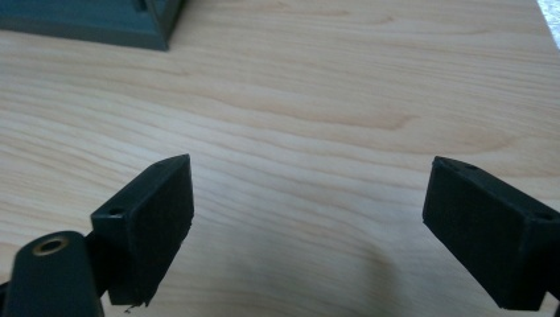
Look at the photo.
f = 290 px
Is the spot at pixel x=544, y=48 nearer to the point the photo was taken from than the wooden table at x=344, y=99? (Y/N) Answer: N
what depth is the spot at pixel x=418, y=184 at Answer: 13.5 cm
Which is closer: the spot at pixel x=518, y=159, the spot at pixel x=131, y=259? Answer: the spot at pixel x=131, y=259
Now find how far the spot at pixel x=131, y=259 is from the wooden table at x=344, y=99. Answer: 13.7 cm
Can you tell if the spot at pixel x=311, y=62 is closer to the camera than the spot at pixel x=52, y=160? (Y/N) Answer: N
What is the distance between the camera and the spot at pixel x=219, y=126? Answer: 15.6 cm
